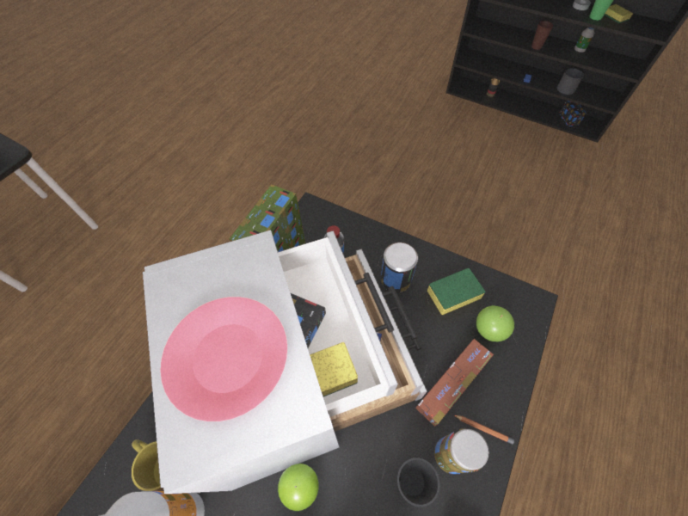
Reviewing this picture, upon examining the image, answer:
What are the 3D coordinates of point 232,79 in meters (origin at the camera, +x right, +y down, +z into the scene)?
(-0.706, -1.132, 2.358)

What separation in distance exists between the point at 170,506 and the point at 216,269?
14.01 inches

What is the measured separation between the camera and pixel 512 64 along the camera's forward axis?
6.797ft

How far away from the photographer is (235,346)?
0.526 m

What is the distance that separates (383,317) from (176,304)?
12.66 inches

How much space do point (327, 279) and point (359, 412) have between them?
0.765 ft

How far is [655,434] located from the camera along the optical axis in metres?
1.264

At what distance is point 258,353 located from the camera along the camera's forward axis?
1.706ft

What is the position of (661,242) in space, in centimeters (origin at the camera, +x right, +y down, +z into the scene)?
(142.3, -7.1, 166.6)

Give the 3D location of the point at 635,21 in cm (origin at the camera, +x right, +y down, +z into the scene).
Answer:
(128.4, -104.2, 164.1)

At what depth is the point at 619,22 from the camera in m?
1.634

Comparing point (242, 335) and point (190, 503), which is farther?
point (190, 503)

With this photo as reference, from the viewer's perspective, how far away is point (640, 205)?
1.777 m

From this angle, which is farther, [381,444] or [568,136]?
[568,136]

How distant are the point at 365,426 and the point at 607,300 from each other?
1313 mm

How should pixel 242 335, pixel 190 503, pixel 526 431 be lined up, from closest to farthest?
pixel 242 335 → pixel 190 503 → pixel 526 431

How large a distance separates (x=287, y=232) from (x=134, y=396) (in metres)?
1.011

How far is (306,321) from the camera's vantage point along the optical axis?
610 mm

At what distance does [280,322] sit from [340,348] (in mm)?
107

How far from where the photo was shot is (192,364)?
1.683ft

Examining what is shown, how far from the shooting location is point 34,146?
6.781 ft

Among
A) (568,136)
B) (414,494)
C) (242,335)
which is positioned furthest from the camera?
(568,136)
